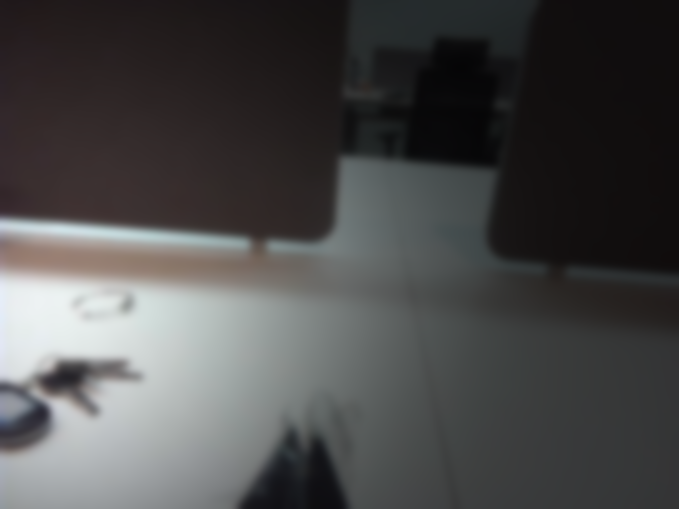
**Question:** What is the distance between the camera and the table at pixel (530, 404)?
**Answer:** Around 39.7 centimetres.

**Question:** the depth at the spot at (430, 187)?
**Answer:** It's 107.0 centimetres away.

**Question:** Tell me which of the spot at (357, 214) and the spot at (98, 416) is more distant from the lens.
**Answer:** I'd go with the spot at (357, 214).

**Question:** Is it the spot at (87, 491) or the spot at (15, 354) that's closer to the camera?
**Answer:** The nearer one is the spot at (87, 491).

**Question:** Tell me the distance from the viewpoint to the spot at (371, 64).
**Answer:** That's 355.7 centimetres.

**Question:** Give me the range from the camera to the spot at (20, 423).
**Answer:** I'd say 32.4 centimetres.

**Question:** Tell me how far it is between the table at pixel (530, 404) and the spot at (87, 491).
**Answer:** About 32.5 centimetres, straight-line.

